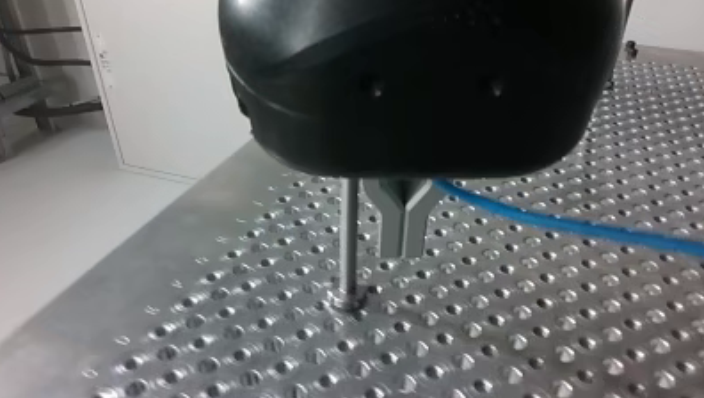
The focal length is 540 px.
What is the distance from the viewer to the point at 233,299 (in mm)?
263

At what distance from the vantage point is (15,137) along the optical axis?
73.53 inches

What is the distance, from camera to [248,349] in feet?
0.777

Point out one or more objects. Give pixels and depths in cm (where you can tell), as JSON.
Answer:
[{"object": "cable", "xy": [582, 221]}, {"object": "thin post", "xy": [349, 244], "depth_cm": 24.4}]

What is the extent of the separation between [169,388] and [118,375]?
0.077ft

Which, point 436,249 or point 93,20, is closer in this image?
point 436,249

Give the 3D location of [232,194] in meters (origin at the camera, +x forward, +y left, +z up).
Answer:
(0.346, 0.077, 0.003)

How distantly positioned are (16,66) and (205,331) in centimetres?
195.0

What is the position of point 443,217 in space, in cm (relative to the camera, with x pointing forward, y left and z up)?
(32.6, -5.5, -1.1)

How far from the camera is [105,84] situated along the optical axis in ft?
5.163

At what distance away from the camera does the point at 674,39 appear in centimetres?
68.8

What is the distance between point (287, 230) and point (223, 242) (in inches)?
1.44

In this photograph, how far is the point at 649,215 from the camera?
327 mm

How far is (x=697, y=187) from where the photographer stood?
357 mm

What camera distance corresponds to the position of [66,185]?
5.440 feet

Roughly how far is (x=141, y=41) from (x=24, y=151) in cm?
71.4

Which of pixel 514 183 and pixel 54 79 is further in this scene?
pixel 54 79

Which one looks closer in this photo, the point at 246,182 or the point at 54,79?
the point at 246,182
